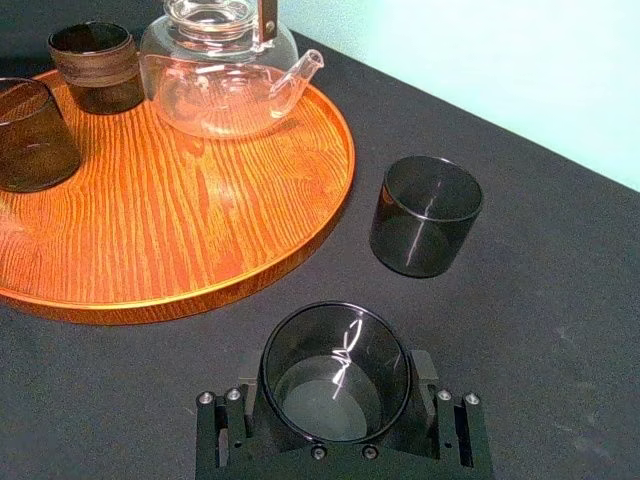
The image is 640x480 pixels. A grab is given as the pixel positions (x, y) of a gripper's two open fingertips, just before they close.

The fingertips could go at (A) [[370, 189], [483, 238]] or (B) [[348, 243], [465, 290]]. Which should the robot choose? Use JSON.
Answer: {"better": "A", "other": "slips"}

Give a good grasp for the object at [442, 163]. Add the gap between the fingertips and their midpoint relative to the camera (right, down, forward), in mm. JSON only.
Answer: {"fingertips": [[364, 195], [483, 237]], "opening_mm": 86, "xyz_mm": [69, -21, 272]}

